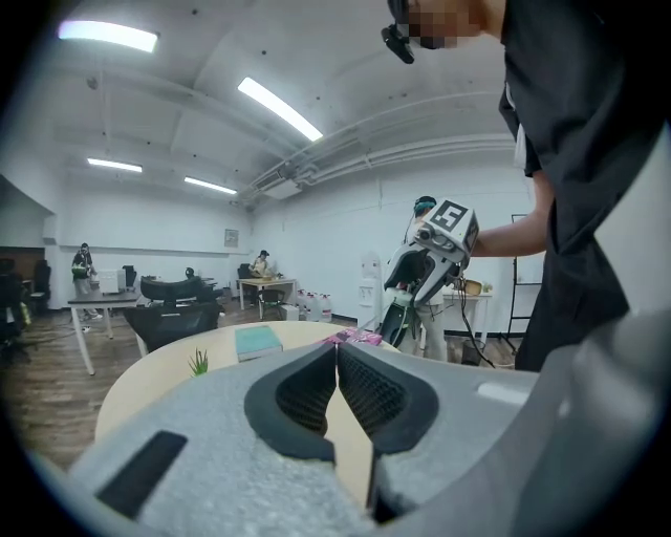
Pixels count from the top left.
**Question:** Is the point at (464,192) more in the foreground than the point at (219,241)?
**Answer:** yes

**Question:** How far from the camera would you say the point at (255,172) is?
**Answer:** 342 centimetres

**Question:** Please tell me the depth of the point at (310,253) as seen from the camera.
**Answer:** 356 centimetres

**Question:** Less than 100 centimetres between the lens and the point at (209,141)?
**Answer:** no

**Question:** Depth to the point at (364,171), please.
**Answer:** 295 centimetres

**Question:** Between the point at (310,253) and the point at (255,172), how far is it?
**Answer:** 253 centimetres

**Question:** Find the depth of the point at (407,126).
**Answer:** 221 centimetres

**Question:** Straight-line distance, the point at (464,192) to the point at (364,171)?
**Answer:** 191 centimetres

